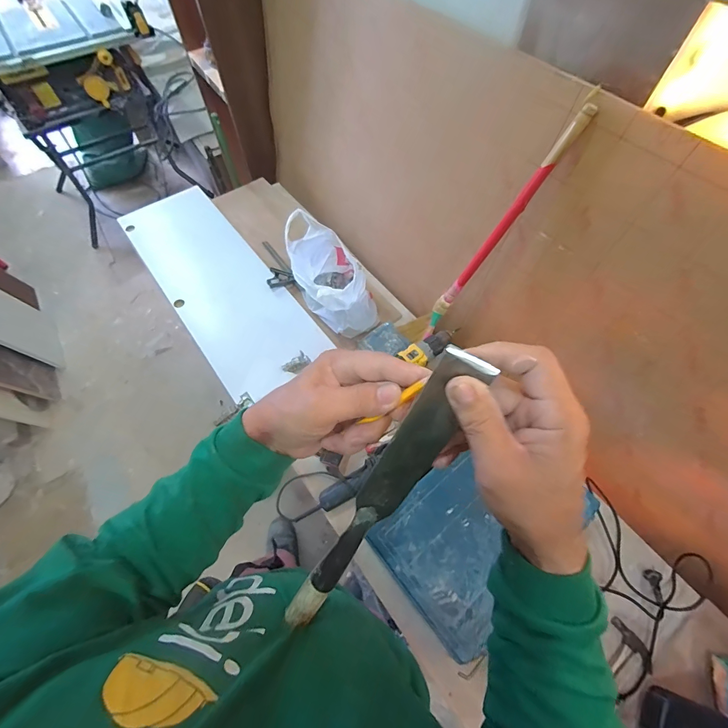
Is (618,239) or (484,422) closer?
(484,422)

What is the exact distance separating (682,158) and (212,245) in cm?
150.8

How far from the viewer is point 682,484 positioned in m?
0.813

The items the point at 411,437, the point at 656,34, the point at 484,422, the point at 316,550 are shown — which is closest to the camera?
the point at 484,422

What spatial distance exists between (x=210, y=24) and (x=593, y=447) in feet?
5.998

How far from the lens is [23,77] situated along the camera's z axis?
1.674 metres

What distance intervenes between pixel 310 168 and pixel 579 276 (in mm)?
1210

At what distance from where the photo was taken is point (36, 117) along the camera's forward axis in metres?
1.837

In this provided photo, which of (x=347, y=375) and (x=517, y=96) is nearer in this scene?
(x=347, y=375)

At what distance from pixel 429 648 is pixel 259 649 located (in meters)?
0.699

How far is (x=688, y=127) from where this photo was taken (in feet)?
1.776

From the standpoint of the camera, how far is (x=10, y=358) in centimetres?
157.0

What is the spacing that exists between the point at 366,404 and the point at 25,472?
2.042m

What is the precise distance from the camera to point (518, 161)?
0.738 metres

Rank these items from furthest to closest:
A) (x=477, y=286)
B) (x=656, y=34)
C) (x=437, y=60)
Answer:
(x=477, y=286)
(x=437, y=60)
(x=656, y=34)

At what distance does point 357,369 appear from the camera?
285mm

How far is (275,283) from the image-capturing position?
1.246 meters

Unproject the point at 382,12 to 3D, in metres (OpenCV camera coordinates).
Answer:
(0.042, -0.823, 0.833)

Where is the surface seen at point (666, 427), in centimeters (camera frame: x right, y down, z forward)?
(64.2, 13.4, 75.5)

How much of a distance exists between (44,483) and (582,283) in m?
2.144

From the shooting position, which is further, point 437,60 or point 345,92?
point 345,92

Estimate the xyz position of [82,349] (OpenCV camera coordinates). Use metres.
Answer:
(-1.470, -0.075, 1.862)

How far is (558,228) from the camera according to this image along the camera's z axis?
735 mm
